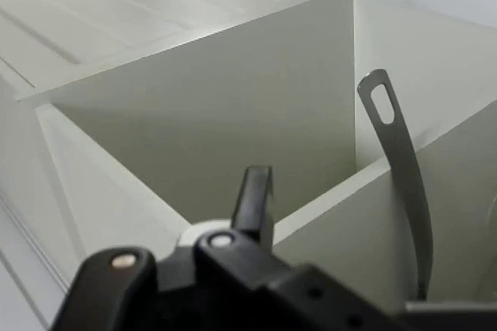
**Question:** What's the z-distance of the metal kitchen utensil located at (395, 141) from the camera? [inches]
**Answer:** 12.9

